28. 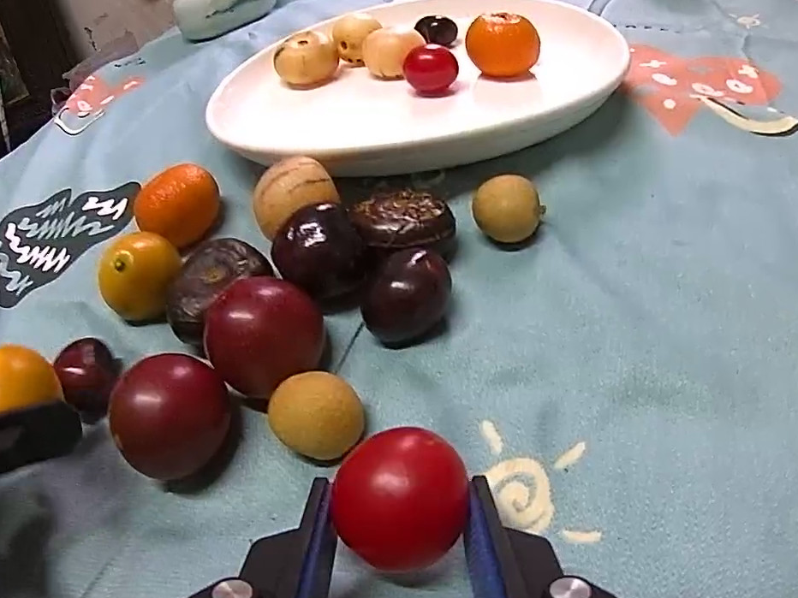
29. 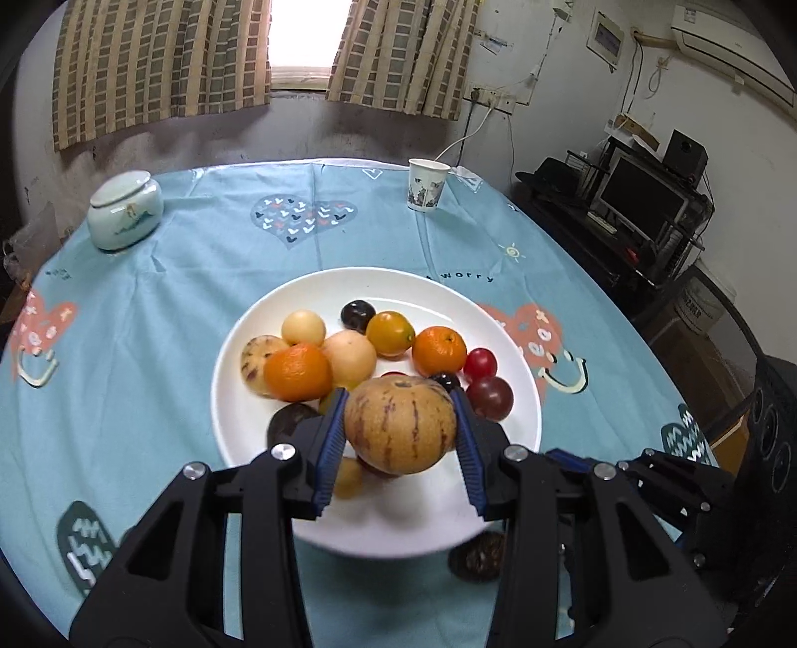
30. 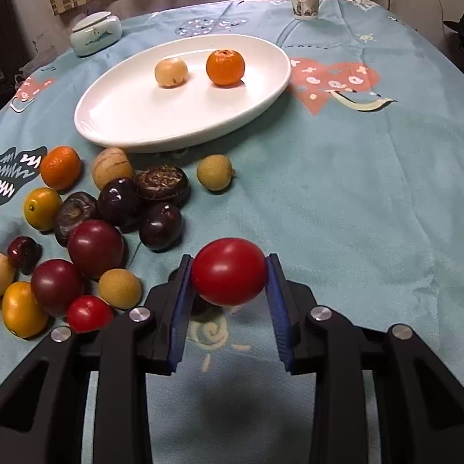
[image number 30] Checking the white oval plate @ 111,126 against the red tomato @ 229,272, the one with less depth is the red tomato.
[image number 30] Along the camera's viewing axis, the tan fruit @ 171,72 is 30.8 centimetres out.
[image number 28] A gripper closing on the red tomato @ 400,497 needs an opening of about 3.1 centimetres.
